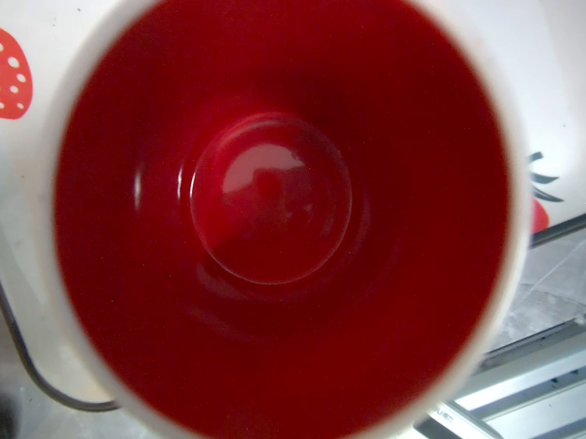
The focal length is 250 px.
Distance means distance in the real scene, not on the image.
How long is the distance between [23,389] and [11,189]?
118 mm

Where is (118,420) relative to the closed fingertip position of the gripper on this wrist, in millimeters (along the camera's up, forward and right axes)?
(-71, 52, -98)

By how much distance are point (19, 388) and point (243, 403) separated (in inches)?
7.28

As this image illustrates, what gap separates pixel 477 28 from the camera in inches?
5.90

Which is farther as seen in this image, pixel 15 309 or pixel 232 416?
pixel 15 309

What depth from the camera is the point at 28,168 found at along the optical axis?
12.6 centimetres

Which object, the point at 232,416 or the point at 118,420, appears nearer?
the point at 232,416

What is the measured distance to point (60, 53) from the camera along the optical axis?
12.5 centimetres

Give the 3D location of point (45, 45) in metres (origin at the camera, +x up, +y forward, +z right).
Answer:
(0.094, 0.123, -0.142)

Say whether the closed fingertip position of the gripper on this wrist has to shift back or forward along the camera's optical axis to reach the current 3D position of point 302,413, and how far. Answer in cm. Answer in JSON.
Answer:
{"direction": "back", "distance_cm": 3.3}

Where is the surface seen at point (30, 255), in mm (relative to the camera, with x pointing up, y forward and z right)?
(-20, 127, -154)

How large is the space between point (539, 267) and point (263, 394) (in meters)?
0.184

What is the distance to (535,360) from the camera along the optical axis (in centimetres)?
17.8

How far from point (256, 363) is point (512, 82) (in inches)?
7.59

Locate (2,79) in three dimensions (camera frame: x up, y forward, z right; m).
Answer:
(0.076, 0.121, -0.169)

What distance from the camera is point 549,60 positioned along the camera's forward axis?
0.508 feet

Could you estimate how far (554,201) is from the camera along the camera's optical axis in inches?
6.16

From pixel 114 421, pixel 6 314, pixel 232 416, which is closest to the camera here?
pixel 232 416

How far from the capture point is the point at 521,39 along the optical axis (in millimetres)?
153

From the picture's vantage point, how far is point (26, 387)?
0.138 m

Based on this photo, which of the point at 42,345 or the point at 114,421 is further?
the point at 114,421

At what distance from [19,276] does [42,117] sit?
8.7 centimetres

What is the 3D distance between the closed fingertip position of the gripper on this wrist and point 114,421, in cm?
13.4

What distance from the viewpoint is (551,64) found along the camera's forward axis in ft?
0.508

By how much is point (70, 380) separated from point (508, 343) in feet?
0.852

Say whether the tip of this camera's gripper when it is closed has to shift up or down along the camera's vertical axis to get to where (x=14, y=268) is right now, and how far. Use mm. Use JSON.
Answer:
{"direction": "up", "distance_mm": 23}

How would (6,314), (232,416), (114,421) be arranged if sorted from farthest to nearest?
(114,421) → (6,314) → (232,416)
